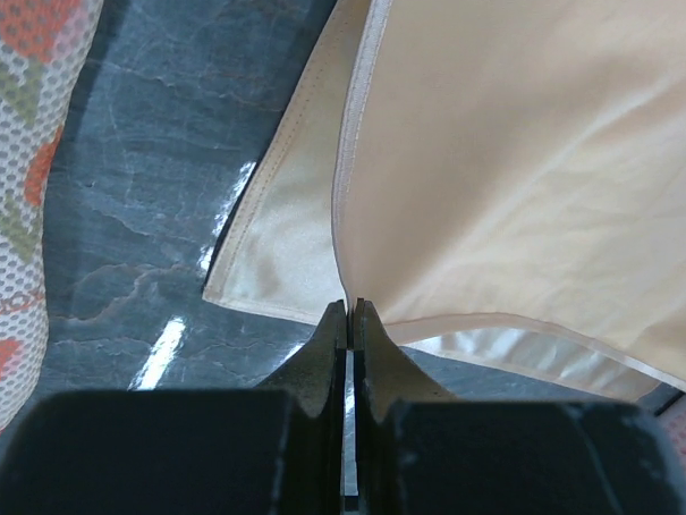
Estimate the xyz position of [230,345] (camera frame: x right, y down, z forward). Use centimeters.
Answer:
(-5.9, 4.7, 23.7)

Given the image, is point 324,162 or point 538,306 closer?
point 324,162

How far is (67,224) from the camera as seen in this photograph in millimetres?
174

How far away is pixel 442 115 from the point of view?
0.196 m

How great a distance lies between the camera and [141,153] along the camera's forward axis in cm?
16.8

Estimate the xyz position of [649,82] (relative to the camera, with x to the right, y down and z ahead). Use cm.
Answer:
(15.7, -9.0, 22.0)

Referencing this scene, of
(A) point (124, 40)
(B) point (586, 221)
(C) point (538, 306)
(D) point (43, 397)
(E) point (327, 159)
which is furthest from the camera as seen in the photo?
(C) point (538, 306)

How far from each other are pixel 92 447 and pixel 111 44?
0.498ft

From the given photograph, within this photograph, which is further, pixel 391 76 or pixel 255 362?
pixel 255 362

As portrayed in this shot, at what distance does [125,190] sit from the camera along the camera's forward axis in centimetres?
17.4

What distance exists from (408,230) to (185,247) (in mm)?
104

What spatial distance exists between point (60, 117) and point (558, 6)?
7.49 inches

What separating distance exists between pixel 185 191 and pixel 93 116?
1.62 inches

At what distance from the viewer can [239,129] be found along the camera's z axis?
17.4cm

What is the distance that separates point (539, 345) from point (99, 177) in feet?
0.985

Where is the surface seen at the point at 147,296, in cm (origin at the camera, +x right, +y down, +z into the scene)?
(-8.9, 1.8, 20.4)

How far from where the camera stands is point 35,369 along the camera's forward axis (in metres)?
0.166

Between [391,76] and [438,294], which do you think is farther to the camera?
[438,294]

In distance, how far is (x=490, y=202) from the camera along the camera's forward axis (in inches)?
9.16

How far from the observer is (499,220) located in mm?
243

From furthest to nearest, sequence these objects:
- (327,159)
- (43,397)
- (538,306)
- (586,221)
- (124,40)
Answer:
(538,306), (586,221), (43,397), (327,159), (124,40)

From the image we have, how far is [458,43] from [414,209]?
75 millimetres

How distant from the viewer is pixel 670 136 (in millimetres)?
247
